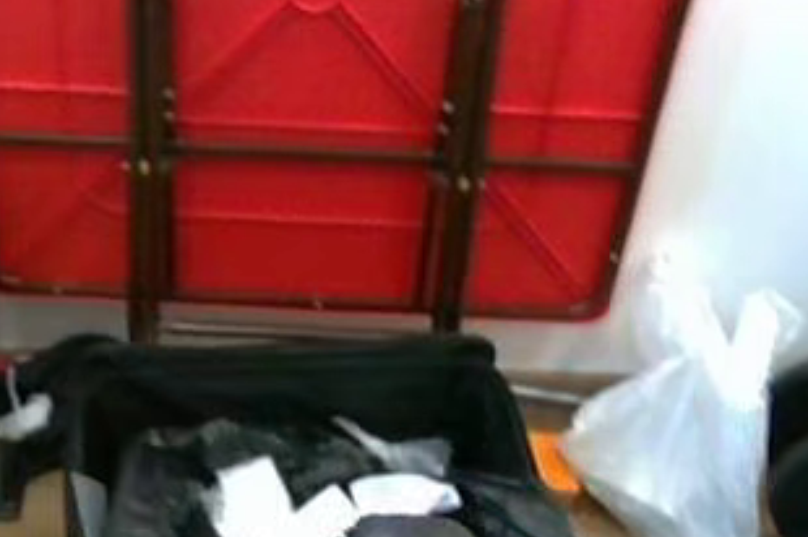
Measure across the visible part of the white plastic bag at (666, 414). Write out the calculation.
Actual size ≈ 21.1 cm
Opposite edges: (598, 394), (765, 444)
Size in pixels = √((765 − 598)² + (444 − 394)²) = 174 px
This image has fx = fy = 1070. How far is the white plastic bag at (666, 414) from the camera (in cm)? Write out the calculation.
Distance from the camera = focal length × actual size / size in pixels = 1070 × 21.1 / 174 = 129.8 cm
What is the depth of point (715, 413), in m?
1.325
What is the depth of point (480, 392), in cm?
118.6
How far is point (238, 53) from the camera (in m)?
1.254
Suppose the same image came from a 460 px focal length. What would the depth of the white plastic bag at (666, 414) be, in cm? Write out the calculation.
Distance from the camera = focal length × actual size / size in pixels = 460 × 21.1 / 174 = 55.8 cm
